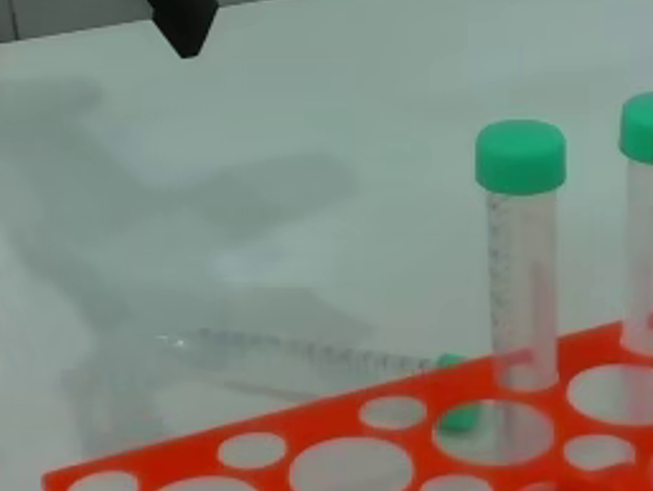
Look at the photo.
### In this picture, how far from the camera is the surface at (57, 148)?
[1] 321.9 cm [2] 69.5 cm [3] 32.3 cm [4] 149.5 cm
2

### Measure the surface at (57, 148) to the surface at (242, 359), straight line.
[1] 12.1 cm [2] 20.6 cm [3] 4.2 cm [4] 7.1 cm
2

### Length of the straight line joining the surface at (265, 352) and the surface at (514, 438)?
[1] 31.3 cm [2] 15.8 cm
2

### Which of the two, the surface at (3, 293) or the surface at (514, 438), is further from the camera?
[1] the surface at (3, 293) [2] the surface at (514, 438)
1

